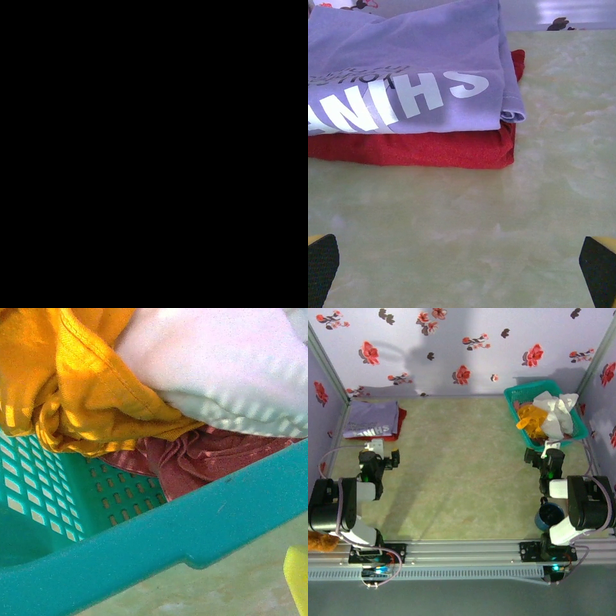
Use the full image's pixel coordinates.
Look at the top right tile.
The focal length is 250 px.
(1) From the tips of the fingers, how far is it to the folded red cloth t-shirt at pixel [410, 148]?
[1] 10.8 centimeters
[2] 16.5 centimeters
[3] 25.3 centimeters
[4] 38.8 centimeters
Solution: [1]
